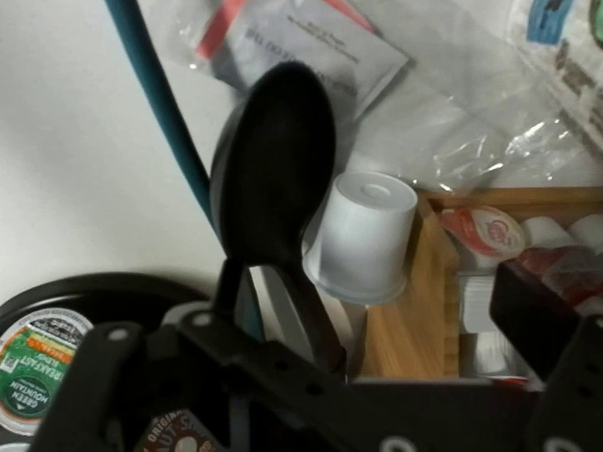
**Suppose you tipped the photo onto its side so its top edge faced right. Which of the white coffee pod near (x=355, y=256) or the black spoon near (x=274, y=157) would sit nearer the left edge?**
the white coffee pod

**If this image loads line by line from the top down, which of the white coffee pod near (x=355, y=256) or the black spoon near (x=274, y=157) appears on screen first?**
the black spoon

